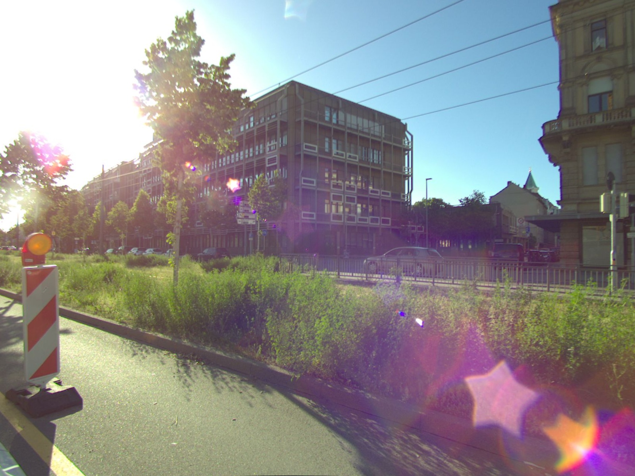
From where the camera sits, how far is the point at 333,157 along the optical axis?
50707mm

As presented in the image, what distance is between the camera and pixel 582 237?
81.7 ft

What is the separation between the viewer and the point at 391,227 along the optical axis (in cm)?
5877

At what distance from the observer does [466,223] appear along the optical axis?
175ft

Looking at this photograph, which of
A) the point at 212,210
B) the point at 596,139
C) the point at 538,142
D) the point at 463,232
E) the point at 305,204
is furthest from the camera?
the point at 463,232

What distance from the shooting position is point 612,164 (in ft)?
79.8

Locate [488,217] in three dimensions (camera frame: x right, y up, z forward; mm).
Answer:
(24695, 2962, 59028)

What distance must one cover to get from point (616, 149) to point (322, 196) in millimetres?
31350

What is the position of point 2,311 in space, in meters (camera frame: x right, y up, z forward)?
(-7.12, -1.61, 8.54)

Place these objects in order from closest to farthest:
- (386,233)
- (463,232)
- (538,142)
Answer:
(538,142) → (463,232) → (386,233)

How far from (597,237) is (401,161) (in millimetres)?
38262

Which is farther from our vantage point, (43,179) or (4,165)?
(43,179)

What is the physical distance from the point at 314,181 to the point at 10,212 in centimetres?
3262

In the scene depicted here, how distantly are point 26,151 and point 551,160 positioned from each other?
3097 centimetres

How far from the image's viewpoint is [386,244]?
2356 inches

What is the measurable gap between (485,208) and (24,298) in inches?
2472

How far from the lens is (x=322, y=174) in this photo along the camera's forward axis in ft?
167

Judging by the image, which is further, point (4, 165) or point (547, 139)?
point (547, 139)

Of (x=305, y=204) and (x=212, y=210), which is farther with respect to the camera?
(x=305, y=204)

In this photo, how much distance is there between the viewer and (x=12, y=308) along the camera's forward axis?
878cm

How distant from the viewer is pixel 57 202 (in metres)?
14.8

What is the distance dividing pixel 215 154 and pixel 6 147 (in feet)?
34.6

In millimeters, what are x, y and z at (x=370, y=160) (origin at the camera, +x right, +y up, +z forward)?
(7255, 10521, 55517)
